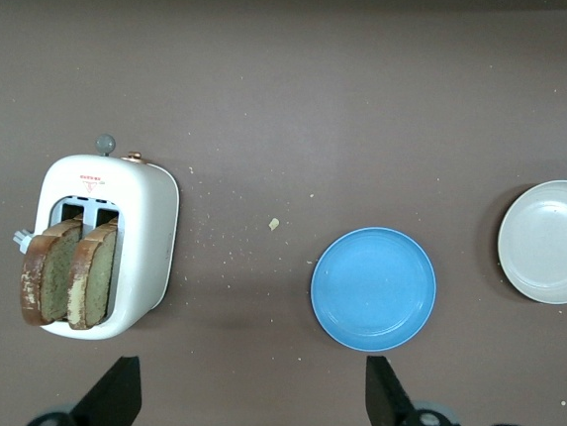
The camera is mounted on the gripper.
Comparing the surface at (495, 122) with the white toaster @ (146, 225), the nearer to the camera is the white toaster @ (146, 225).
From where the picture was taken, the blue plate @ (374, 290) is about sixty-two centimetres away.
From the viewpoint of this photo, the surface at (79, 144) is sixty centimetres away.
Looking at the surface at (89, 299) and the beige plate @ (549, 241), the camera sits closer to the surface at (89, 299).
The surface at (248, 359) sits sixty-two centimetres from the camera.
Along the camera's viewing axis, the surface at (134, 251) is forty-five centimetres out.
